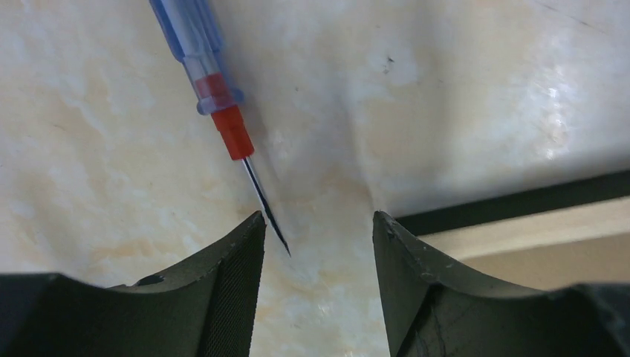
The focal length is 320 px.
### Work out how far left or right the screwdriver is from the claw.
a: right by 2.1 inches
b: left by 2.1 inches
b

